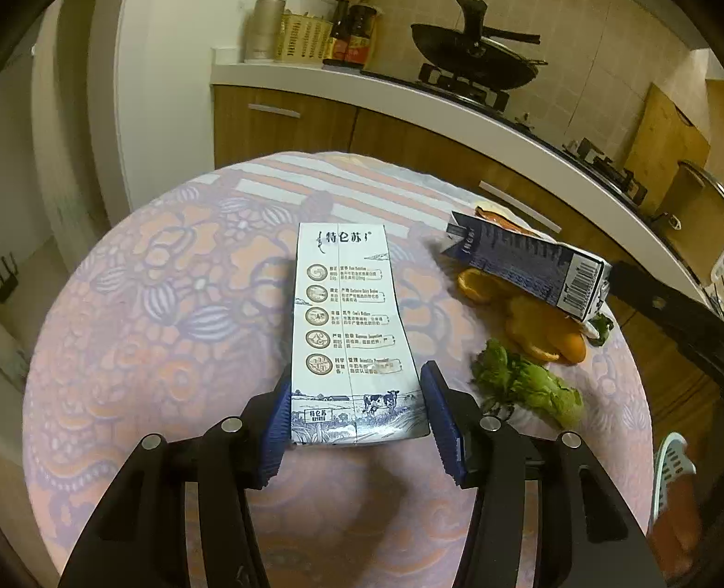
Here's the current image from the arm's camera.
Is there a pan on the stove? Yes, there is.
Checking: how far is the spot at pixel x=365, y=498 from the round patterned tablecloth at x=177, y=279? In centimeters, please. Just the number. 17.3
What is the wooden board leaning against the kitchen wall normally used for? It is normally used as a surface for cutting and chopping food.
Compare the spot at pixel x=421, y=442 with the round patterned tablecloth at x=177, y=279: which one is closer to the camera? spot at pixel x=421, y=442
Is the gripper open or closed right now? It is partly open, with its two fingers spread apart.
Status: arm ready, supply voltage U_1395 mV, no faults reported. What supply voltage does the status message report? The reported supply voltage is U_1395 mV.
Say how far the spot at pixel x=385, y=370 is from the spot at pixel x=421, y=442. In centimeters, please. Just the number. 5.4
